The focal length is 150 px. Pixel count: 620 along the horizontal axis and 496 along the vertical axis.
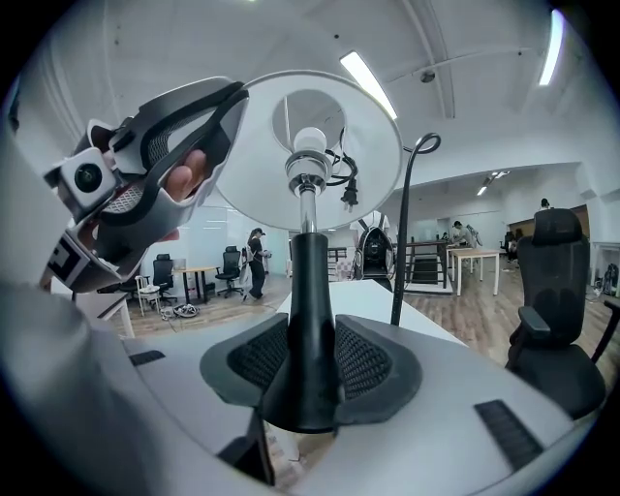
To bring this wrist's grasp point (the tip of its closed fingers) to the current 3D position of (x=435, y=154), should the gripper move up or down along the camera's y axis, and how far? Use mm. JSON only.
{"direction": "up", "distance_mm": 1790}

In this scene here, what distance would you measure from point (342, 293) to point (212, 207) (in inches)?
172.16

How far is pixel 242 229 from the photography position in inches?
167.29

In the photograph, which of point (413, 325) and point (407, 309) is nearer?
point (413, 325)

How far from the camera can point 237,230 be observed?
4.147 metres

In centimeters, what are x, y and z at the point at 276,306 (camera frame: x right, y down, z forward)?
(-64.7, 117.9, 257.8)

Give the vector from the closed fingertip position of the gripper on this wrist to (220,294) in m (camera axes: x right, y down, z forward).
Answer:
(-2.308, 1.262, 3.183)

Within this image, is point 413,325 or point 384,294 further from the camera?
point 384,294

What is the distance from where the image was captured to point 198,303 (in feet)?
8.414

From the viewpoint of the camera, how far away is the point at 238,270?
352.0cm

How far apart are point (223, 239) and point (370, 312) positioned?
169.48 inches

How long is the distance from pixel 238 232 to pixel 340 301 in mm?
4207

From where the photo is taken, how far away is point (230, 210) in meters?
4.048

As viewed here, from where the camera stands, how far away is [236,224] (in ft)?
13.601

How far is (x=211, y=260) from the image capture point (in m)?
3.558

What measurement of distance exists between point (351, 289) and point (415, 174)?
292.6 centimetres

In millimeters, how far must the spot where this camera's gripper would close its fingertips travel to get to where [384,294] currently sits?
799

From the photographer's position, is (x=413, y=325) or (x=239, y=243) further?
(x=239, y=243)

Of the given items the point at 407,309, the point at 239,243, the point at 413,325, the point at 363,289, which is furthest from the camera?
the point at 239,243

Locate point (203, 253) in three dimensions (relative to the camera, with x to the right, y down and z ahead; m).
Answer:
(-2.892, 0.267, 3.449)

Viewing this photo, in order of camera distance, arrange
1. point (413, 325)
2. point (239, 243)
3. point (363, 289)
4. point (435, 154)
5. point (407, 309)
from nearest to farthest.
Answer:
point (413, 325), point (407, 309), point (363, 289), point (435, 154), point (239, 243)

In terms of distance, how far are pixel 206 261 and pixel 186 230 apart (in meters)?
0.998

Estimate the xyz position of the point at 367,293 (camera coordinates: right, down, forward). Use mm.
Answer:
(331, 292, 809)

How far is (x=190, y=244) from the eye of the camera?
3242 mm

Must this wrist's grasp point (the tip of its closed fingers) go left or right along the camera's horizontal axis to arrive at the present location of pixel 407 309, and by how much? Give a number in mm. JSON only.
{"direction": "right", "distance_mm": 407}

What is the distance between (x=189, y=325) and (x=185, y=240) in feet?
8.168

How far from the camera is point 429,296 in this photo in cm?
208.9
